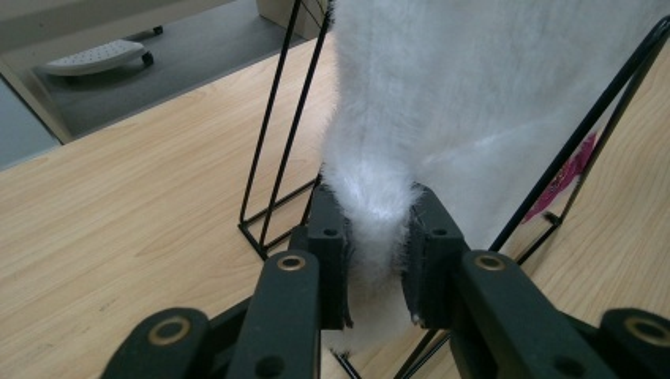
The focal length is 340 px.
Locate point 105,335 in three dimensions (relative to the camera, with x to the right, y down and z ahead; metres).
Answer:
(-0.149, 0.094, 0.220)

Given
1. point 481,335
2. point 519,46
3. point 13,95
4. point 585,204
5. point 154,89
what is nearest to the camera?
point 481,335

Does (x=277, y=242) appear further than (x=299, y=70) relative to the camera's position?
No

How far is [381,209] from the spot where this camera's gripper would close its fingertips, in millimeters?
25

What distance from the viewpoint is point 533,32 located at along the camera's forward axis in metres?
0.086

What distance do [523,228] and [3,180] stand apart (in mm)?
458

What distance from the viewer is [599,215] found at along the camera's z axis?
0.264 metres

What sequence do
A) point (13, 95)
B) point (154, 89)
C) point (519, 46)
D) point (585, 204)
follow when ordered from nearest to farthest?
point (519, 46) → point (585, 204) → point (13, 95) → point (154, 89)

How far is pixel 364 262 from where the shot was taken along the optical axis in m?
0.094

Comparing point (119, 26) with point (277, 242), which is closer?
point (277, 242)

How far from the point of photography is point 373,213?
88mm

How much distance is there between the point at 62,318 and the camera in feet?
0.751

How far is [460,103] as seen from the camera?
91mm

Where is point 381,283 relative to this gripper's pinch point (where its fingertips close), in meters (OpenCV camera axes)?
(0.004, 0.019, -0.015)

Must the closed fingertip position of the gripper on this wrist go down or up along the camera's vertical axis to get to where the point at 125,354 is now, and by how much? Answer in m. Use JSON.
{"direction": "down", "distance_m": 0.017}

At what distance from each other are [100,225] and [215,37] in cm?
178.5

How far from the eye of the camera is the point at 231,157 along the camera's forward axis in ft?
1.070

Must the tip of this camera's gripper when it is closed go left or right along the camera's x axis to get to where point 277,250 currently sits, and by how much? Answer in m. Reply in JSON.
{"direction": "left", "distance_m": 0.053}

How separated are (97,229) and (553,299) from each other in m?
0.343

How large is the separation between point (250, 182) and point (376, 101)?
18.2 centimetres

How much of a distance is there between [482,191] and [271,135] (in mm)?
262

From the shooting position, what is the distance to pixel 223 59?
5.391 feet

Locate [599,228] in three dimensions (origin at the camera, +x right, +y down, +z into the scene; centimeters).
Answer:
(19.9, 2.9, 25.6)

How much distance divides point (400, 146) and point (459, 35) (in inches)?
1.14

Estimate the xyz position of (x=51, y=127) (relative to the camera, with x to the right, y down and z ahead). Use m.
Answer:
(-0.937, -0.207, 1.122)

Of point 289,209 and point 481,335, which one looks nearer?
point 481,335

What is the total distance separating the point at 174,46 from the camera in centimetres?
175.0
